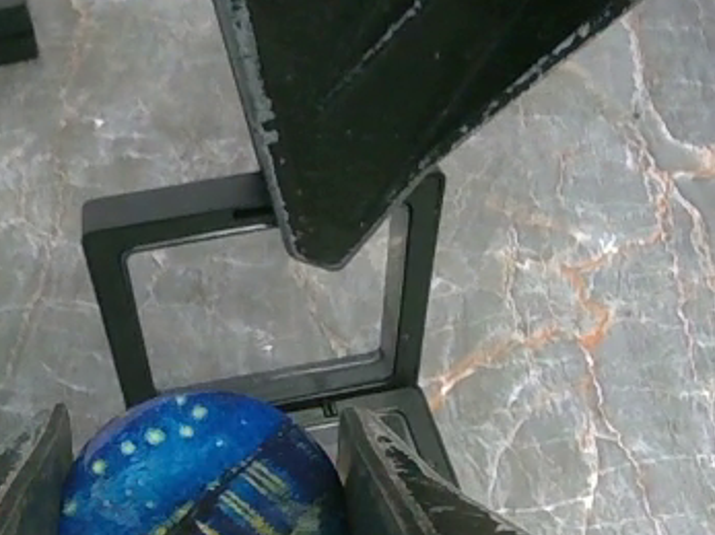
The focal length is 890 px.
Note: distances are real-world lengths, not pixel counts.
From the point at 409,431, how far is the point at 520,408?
31 mm

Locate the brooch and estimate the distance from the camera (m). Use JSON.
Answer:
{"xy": [200, 531], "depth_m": 0.123}

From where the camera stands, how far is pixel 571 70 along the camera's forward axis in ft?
1.00

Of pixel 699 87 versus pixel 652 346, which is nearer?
pixel 652 346

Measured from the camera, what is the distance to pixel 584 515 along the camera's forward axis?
0.719 feet

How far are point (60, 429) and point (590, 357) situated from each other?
0.16 meters

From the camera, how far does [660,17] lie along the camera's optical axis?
323 millimetres

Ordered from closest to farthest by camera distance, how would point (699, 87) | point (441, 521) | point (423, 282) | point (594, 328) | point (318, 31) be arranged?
point (441, 521)
point (318, 31)
point (423, 282)
point (594, 328)
point (699, 87)

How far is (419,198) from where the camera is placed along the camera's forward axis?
0.18 meters

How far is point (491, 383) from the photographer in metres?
0.24

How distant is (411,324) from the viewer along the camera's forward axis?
0.20 meters

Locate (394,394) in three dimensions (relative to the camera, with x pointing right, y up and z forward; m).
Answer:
(0.008, -0.031, 0.222)

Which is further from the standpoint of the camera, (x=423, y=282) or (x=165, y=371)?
(x=165, y=371)

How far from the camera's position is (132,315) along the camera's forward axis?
0.18m

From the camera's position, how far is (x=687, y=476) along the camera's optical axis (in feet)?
0.75

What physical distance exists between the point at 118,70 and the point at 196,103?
0.03 metres

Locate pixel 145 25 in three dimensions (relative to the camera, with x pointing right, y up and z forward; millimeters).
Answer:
(-73, 82, 300)

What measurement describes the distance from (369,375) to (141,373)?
0.06m
